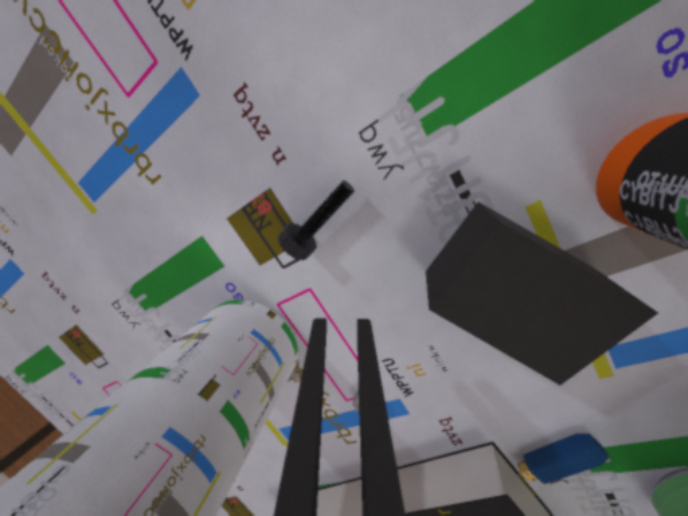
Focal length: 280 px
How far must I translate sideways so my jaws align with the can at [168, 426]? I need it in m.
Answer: left by 0.063 meters
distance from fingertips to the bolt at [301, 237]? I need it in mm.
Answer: 52 millimeters
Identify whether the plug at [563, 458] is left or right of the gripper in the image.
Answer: right
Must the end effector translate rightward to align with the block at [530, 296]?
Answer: yes
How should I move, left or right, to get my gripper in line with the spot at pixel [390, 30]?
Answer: right
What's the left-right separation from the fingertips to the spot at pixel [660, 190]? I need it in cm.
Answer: right by 9.6 centimeters
